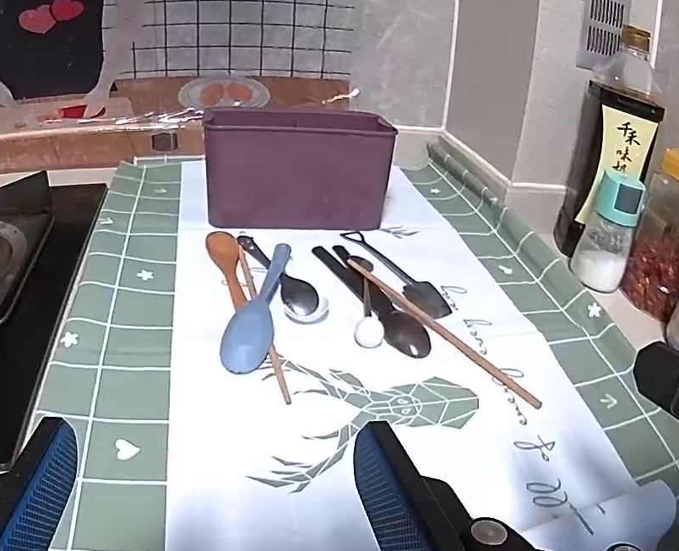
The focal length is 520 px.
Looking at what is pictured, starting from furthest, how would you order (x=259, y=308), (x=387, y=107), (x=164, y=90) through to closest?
(x=387, y=107) > (x=164, y=90) > (x=259, y=308)

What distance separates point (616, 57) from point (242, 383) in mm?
551

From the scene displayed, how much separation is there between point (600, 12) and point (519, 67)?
129mm

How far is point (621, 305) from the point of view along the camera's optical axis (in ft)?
1.608

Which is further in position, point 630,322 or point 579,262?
point 579,262

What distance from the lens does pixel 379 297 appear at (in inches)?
17.13

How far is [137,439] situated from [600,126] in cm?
52.0

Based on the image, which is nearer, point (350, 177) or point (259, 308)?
point (259, 308)

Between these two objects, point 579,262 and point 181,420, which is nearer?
point 181,420

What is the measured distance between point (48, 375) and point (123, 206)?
0.267m

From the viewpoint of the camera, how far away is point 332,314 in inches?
16.26

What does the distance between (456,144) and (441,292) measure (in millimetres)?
308

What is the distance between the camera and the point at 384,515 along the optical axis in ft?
0.318

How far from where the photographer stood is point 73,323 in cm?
34.6

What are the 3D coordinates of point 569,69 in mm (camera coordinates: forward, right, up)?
(516, 272, 227)

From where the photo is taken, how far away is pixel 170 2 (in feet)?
1.814

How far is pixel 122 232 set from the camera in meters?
0.473

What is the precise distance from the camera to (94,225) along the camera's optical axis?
1.594 feet

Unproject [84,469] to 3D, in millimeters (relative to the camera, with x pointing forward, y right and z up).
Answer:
(248, -138, -110)

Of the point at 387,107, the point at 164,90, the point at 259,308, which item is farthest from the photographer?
the point at 387,107

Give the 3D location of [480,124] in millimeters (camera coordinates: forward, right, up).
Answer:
(634, 189, 190)

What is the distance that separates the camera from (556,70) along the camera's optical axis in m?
0.514

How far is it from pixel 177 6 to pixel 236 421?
51.2cm
